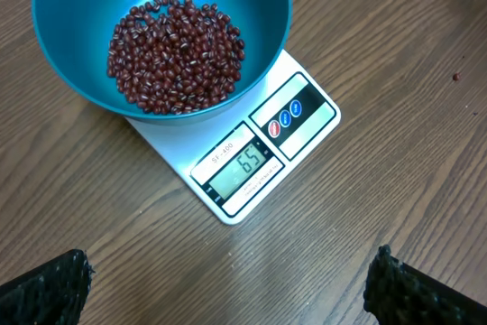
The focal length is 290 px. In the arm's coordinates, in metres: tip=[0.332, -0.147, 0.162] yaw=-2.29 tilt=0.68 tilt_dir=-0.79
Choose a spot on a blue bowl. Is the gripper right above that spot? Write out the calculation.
Blue bowl: at (74, 23)
Going straight down, the gripper lands at: (221, 243)
Offset right in the image ≈ -0.111 m
Offset up in the image ≈ 0.159 m
Image right, in the arm's axes = (cos(yaw), sin(yaw)) = (cos(-2.29), sin(-2.29)) = (-0.659, -0.752)
Image up, in the arm's axes = (-sin(yaw), cos(yaw)) = (0.752, -0.659)
Move = offset right * image right + offset up * image up = -0.111 * (-0.659, -0.752) + 0.159 * (0.752, -0.659) = (0.193, -0.021) m
Goal = tip + move = (0.332, -0.147) + (0.193, -0.021) = (0.525, -0.168) m
Length of the move = sqrt(0.193^2 + (-0.021)^2) = 0.194 m
Lined up (within 0.02 m)? 0.194 >= 0.02, so no
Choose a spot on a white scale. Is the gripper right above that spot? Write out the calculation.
White scale: at (233, 153)
Going straight down, the gripper lands at: (221, 243)
Offset right in the image ≈ 0.009 m
Offset up in the image ≈ 0.077 m
Image right, in the arm's axes = (cos(yaw), sin(yaw)) = (cos(-2.29), sin(-2.29)) = (-0.659, -0.752)
Image up, in the arm's axes = (-sin(yaw), cos(yaw)) = (0.752, -0.659)
Move = offset right * image right + offset up * image up = 0.009 * (-0.659, -0.752) + 0.077 * (0.752, -0.659) = (0.052, -0.058) m
Goal = tip + move = (0.332, -0.147) + (0.052, -0.058) = (0.384, -0.205) m
Length of the move = sqrt(0.052^2 + (-0.058)^2) = 0.078 m
Lined up (within 0.02 m)? 0.078 >= 0.02, so no
